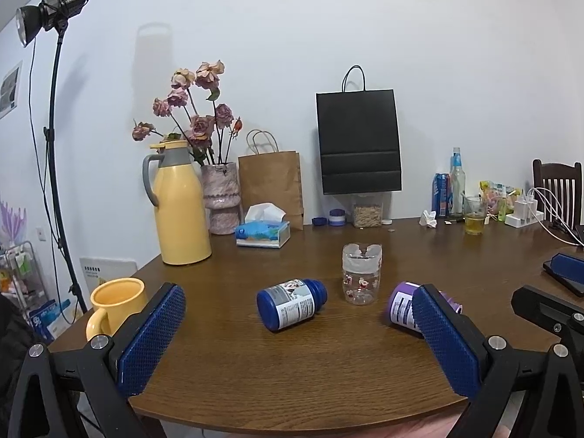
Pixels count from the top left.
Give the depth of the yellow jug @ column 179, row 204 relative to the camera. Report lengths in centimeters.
About 58.9 centimeters.
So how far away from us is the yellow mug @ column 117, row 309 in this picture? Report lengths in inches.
About 10.9 inches.
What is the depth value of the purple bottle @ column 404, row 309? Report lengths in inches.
About 12.5 inches.
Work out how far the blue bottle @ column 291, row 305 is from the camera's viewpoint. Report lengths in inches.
About 13.6 inches.
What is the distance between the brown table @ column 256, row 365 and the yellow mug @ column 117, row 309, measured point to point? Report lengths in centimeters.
About 19.7 centimeters.
